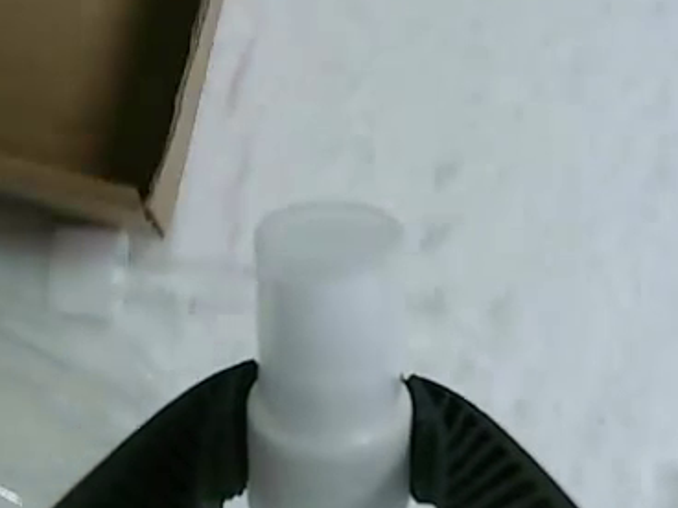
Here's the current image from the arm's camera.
| the spot at pixel (514, 183) depth (from camera) | 25cm. |
| the spot at pixel (70, 229) depth | 23cm. |
| camera depth of the spot at pixel (188, 256) | 24cm. |
